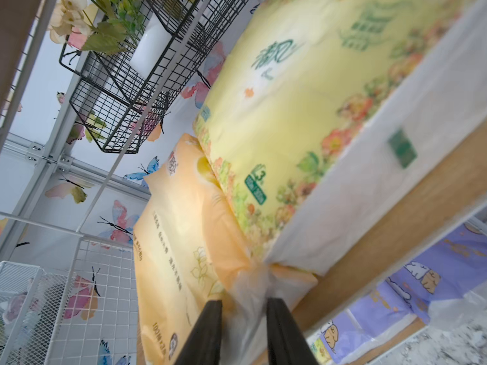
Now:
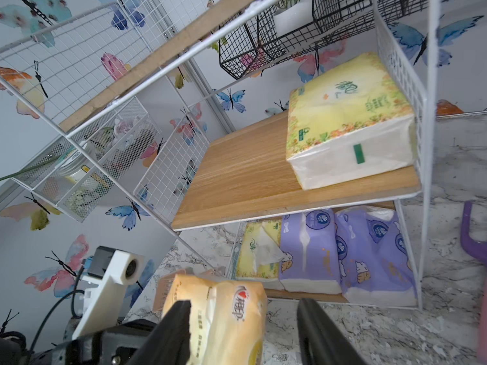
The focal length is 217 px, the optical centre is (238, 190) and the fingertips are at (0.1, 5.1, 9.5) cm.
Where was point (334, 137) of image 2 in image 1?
[340, 152]
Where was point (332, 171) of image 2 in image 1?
[362, 210]
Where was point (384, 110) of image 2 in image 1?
[409, 19]
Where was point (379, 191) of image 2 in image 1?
[483, 190]
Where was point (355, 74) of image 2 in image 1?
[273, 30]
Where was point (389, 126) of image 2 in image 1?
[458, 39]
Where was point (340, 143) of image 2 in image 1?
[360, 155]
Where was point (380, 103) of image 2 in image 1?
[377, 19]
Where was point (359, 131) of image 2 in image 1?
[395, 99]
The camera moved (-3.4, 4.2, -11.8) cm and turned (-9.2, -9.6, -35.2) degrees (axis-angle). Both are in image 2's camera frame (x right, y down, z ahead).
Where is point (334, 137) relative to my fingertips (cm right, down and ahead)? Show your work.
Match in image 1: (340, 152)
Lens distortion: small
Corrected for the turn = (340, 152) rotated by (9.2, 9.6, 35.2) degrees = (404, 198)
Shift in x = 404 − 334 = 70 px
Pixels from centre = 404 − 238 = 166 px
Depth = (focal length × move right − pixels from centre × move ahead) ÷ shift = (217 × (-3.4) − 166 × (-11.8)) ÷ 70 = (-737.8 − (-1958.8)) ÷ 70 = 1221 ÷ 70 = 17.4 cm
Right of the camera ≈ 7.7 cm
Down from the camera ≈ -4.0 cm
Offset = (right, down, depth) − fingertips = (7.7, -4.0, 17.4) − (0.1, 5.1, 9.5) = (7.6, -9.1, 7.9) cm
Is that point where the fingertips would close? no
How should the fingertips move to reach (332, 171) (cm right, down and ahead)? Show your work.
Match in image 1: (362, 210)
Lens distortion: small
Corrected for the turn = (362, 210) rotated by (9.2, 9.6, 35.2) degrees = (381, 262)
Shift in y = 262 − 171 = 91 px
Pixels from centre = 262 − 190 = 72 px
Depth = (focal length × move down − pixels from centre × move ahead) ÷ shift = (217 × 4.2 − 72 × (-11.8)) ÷ 91 = (911.4 − (-849.6)) ÷ 91 = 1761 ÷ 91 = 19.4 cm
Right of the camera = (x − centre x) × depth ÷ focal length = (332 − 238) × 19.4 ÷ 217 = 8.4 cm
Down from the camera = (y − centre y) × depth ÷ focal length = (171 − 190) × 19.4 ÷ 217 = -1.7 cm
Offset = (right, down, depth) − fingertips = (8.4, -1.7, 19.4) − (0.1, 5.1, 9.5) = (8.3, -6.8, 9.9) cm
Is that point where the fingertips would close? no
